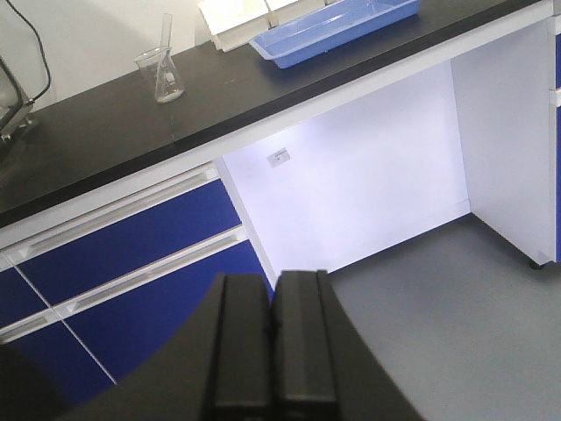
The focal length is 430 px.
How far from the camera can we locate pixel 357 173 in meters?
1.272

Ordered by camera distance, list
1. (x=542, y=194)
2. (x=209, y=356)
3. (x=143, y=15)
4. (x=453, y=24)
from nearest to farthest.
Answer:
(x=209, y=356) → (x=453, y=24) → (x=542, y=194) → (x=143, y=15)

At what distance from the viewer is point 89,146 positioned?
2.818 ft

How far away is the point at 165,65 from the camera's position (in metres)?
0.902

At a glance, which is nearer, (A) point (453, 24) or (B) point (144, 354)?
(A) point (453, 24)

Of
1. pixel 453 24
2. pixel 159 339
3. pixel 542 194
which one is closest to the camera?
pixel 453 24

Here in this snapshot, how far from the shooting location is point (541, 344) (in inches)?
40.30

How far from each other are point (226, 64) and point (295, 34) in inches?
6.97

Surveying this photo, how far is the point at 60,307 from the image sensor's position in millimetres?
837

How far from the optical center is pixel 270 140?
116.3 cm

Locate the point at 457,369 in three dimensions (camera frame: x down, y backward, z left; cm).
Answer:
(42.0, -104.2, -43.6)

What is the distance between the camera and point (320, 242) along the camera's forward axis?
135.6 centimetres

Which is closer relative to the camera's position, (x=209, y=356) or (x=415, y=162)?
(x=209, y=356)

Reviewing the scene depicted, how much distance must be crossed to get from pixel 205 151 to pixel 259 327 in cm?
66.9

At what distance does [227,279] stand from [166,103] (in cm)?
86.9

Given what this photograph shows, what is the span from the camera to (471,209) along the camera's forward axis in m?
1.424

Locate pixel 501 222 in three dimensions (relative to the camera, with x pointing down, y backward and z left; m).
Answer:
(0.084, -1.276, -0.665)

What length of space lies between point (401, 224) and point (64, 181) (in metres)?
1.017

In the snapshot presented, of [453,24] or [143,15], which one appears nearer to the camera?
[453,24]

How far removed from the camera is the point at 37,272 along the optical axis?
79.4 cm

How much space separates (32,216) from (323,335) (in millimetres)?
766

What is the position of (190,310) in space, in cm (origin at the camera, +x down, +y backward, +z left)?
(24.6, -91.4, 17.6)
